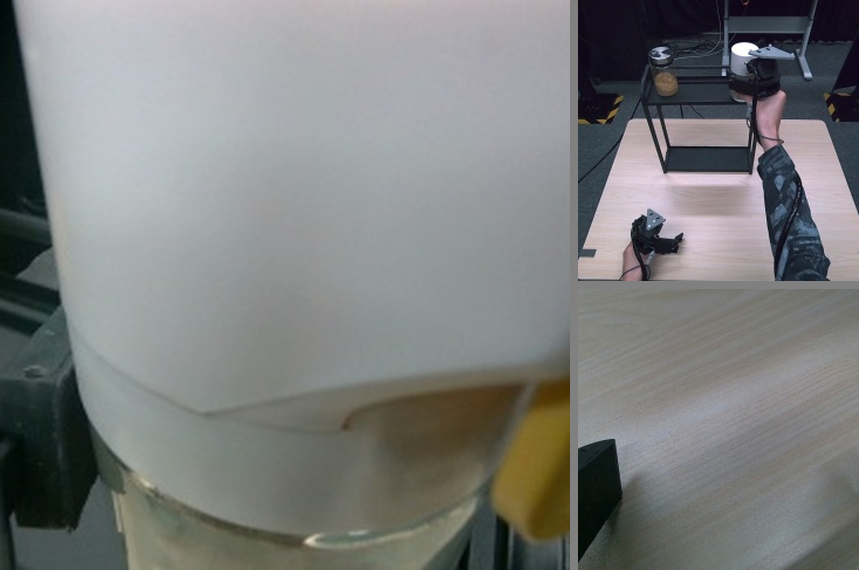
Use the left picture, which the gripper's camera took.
Q: The white container @ x=343, y=214 — depth?
(A) 0.045 metres (B) 0.004 metres (C) 0.010 metres (D) 0.021 metres
A: A
Q: camera to the spot at x=198, y=65 distance pls
(A) 0.040 metres (B) 0.012 metres (C) 0.022 metres
A: A
Q: From the camera's point of view, is the spot at x=341, y=103 or the spot at x=190, y=444 farther away?
(A) the spot at x=190, y=444 (B) the spot at x=341, y=103
A: A
Q: I'd like the distance from the camera to the spot at x=108, y=310.
(A) 0.105 metres (B) 0.057 metres (C) 0.031 metres
A: B
Q: the depth at the spot at x=188, y=179?
(A) 0.045 metres (B) 0.078 metres
A: A
Q: How far is the spot at x=341, y=103 away from the white container @ x=343, y=214?
A: 0.009 metres
Q: distance from camera to the spot at x=226, y=198?
(A) 0.013 metres (B) 0.024 metres (C) 0.045 metres (D) 0.086 metres
A: C
Q: How far into the scene is the spot at x=157, y=186, counting from the camera?
(A) 0.032 metres (B) 0.022 metres (C) 0.046 metres
A: C
